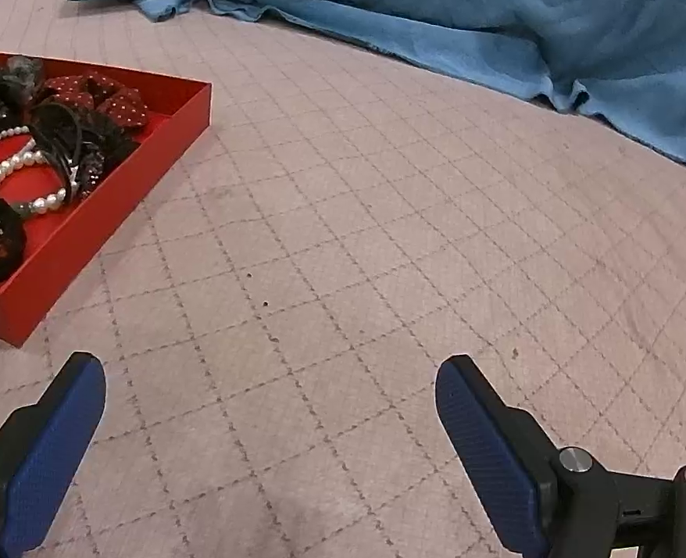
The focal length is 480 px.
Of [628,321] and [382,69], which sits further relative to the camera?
[382,69]

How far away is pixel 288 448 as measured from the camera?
17.8 cm

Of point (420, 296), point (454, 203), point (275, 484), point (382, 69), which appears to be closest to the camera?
point (275, 484)

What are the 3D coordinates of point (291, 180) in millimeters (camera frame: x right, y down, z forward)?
(-34, -65, 311)

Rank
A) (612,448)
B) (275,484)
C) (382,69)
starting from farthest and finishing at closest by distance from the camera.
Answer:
(382,69), (612,448), (275,484)

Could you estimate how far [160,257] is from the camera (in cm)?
23.8

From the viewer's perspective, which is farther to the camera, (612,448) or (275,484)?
(612,448)

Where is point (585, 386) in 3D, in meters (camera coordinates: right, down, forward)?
(0.131, 0.059, 0.230)

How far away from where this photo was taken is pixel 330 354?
8.56 inches

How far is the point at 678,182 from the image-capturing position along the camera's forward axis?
431 millimetres

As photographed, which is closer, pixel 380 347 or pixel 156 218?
pixel 380 347

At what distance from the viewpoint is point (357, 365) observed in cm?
21.5

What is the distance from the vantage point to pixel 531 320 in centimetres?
25.9

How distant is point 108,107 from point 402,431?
0.28 metres

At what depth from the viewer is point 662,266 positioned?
31.7 centimetres

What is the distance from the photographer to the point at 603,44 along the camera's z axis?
0.50 m

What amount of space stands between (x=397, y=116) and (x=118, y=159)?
251 mm

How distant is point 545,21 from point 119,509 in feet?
2.02

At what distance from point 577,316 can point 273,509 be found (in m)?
0.21

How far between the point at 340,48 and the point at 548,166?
281 millimetres

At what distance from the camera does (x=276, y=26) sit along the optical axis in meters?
0.55

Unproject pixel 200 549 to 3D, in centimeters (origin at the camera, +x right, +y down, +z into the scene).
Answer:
(-4.6, 9.6, 14.4)

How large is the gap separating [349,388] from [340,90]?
0.31 meters
